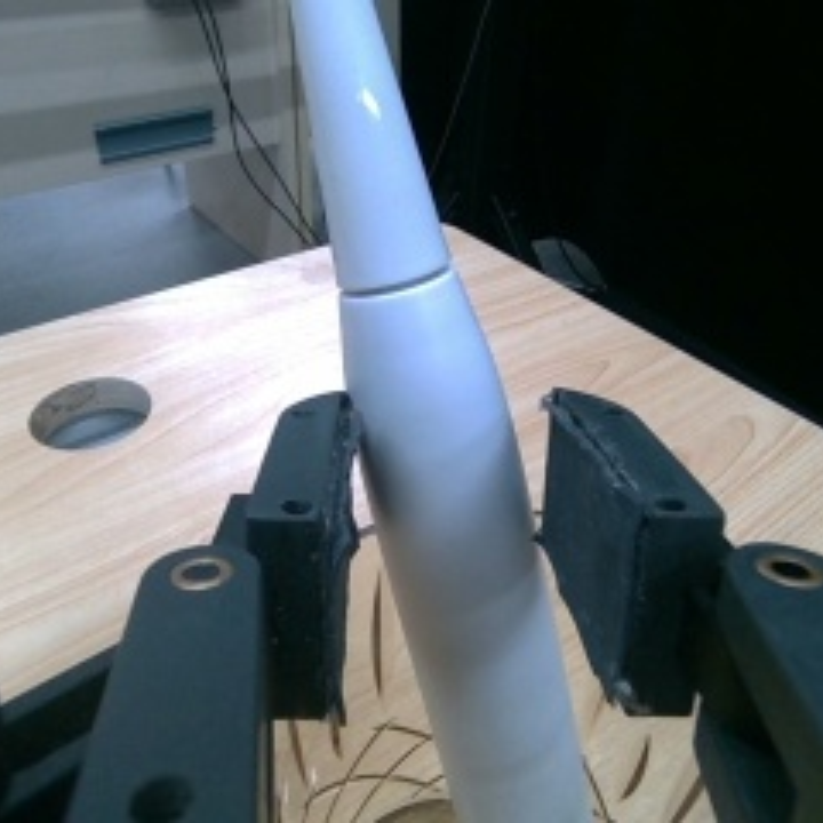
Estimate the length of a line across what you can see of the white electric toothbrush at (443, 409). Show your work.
Physical size ≈ 1.8 cm
Opposite edges: (364, 426), (502, 397)
Size in pixels = √((502 − 364)² + (426 − 397)²) = 141 px
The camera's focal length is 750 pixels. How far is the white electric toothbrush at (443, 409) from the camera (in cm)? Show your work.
Distance from the camera = focal length × physical size / size in pixels = 750 × 1.8 / 141 = 9.6 cm
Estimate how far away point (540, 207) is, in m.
1.384
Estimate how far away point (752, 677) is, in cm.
6.1
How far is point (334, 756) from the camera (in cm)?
19.5
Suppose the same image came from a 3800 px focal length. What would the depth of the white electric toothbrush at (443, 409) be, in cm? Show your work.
Distance from the camera = focal length × physical size / size in pixels = 3800 × 1.8 / 141 = 48.5 cm
